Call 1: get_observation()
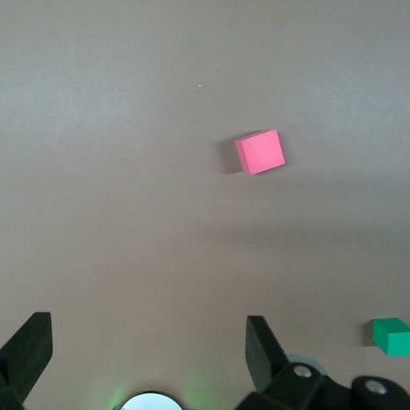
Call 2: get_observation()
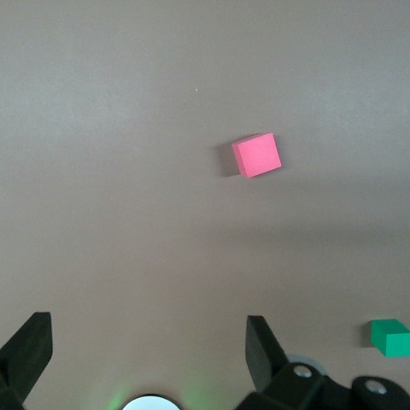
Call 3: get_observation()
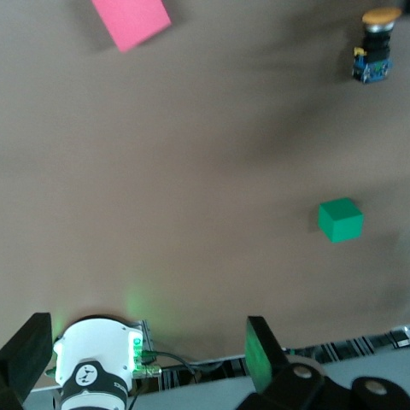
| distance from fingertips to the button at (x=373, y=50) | 435 millimetres |
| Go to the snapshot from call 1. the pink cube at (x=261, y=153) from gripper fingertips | 441 millimetres |
